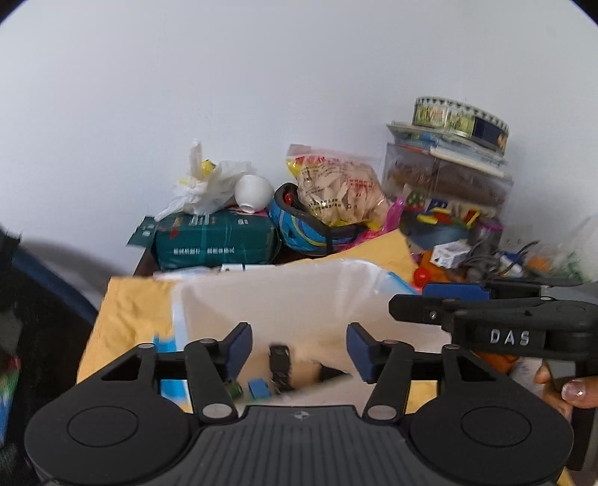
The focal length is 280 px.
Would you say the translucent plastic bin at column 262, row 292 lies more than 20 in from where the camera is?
no
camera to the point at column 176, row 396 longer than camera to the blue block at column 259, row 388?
no
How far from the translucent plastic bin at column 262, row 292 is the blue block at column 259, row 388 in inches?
4.5
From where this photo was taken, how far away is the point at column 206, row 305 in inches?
11.7
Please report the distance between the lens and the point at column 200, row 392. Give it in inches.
2.6
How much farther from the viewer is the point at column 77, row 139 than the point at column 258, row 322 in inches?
5.5
